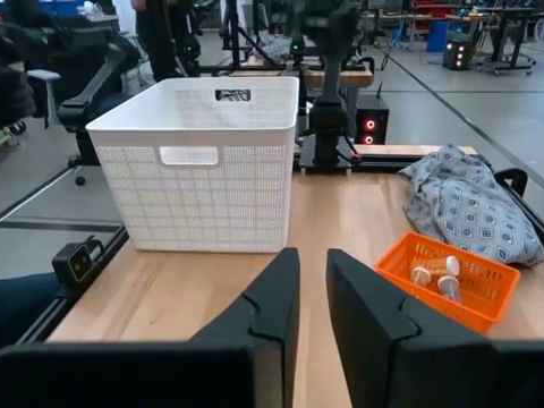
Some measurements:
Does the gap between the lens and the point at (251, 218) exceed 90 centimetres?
no
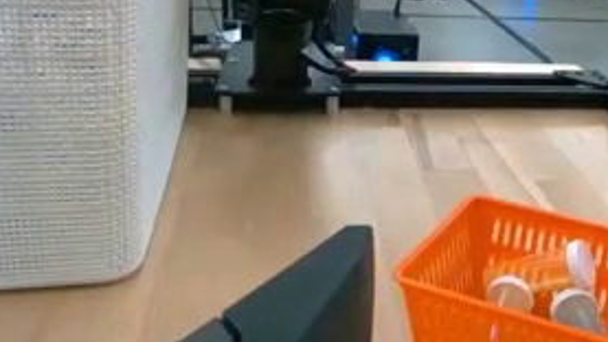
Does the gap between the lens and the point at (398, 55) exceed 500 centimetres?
no
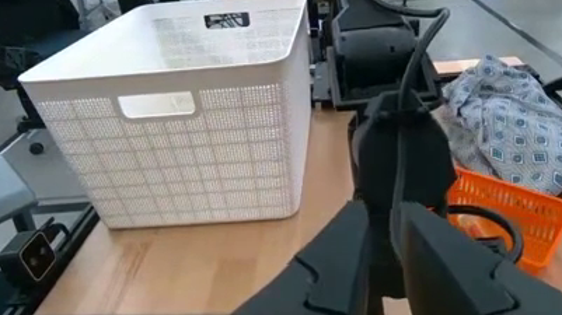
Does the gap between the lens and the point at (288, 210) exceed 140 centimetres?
no
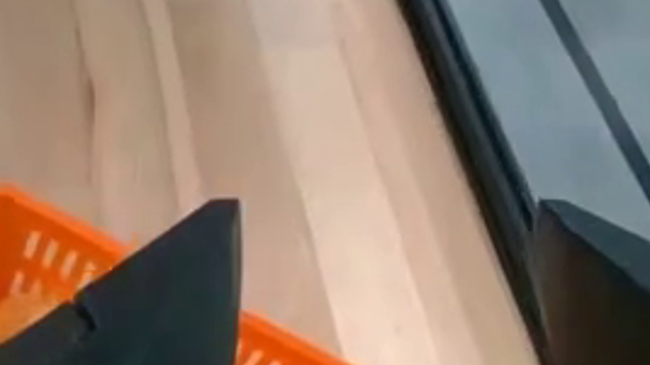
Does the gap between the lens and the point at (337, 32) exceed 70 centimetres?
no
